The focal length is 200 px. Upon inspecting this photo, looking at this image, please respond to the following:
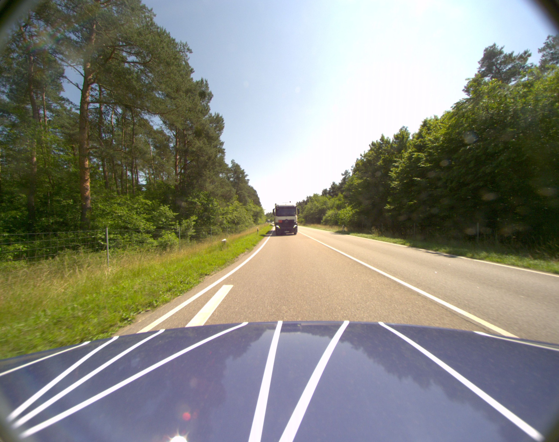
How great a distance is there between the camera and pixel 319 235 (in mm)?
20464

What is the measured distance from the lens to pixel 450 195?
13.8m

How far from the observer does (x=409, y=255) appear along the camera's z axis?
8643mm

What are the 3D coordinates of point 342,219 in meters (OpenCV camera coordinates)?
(11.39, -0.64, 36.24)

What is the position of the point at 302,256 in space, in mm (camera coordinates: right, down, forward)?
(1006, 1543, 9066)

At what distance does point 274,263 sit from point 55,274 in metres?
8.27

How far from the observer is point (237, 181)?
61974 mm

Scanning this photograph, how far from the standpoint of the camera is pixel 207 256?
33.1ft

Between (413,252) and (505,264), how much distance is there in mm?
3303

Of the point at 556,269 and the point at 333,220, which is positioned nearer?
the point at 556,269

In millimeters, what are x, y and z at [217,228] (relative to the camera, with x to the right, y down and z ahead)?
(-8662, 737, 26926)

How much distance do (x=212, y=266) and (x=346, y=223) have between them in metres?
29.5

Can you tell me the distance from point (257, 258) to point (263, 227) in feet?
116

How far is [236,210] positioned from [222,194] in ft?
59.9

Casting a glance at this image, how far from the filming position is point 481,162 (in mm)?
11042

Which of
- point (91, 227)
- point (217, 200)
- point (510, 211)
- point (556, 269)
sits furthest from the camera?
point (217, 200)

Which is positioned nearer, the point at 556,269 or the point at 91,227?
the point at 556,269

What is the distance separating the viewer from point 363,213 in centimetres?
2796

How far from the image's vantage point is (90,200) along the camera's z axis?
13278 mm

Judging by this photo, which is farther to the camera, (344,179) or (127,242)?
(344,179)

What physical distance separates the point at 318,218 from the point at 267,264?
55267mm

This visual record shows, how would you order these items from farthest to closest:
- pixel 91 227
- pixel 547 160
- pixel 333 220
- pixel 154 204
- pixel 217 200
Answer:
1. pixel 333 220
2. pixel 217 200
3. pixel 154 204
4. pixel 91 227
5. pixel 547 160

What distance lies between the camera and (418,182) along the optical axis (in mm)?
17231
